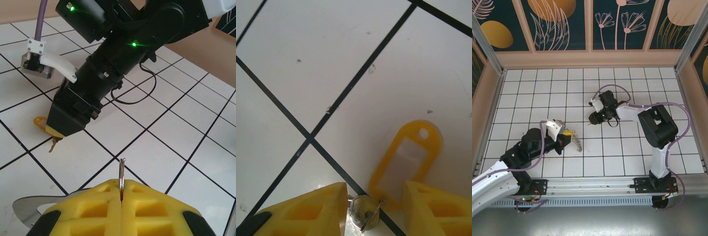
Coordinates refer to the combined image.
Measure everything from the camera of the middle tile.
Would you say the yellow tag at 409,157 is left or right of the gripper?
right
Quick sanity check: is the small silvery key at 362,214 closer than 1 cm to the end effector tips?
No.
